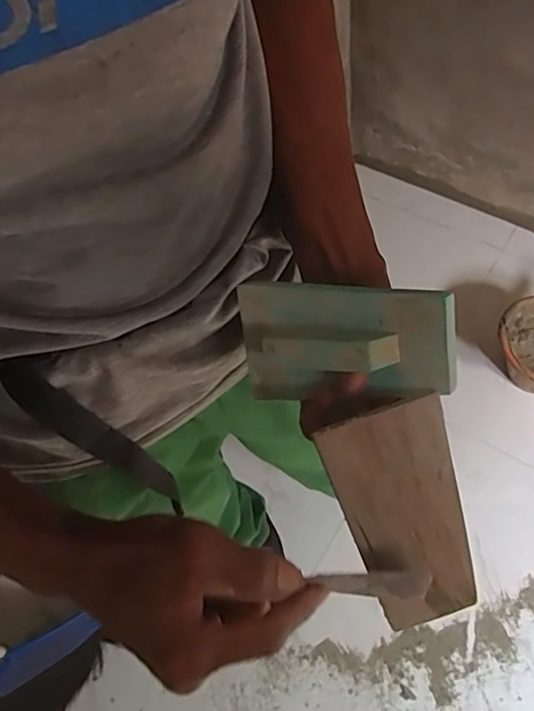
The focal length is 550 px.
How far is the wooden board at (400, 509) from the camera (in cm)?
35.1
